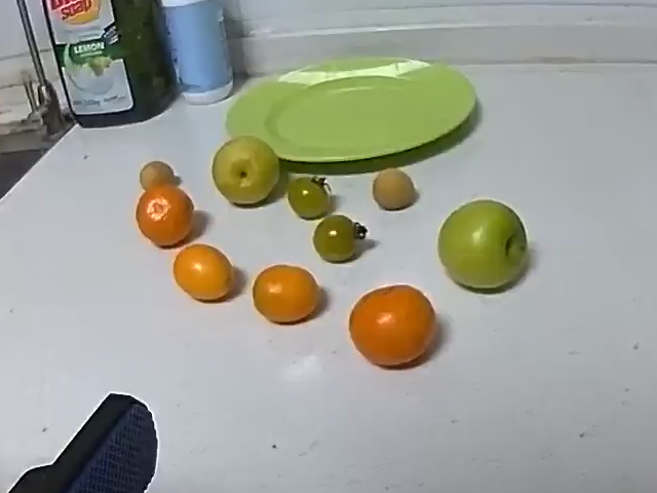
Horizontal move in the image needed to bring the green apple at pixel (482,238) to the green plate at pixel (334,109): left.
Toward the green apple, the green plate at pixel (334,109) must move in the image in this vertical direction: down.
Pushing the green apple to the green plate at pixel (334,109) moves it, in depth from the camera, farther
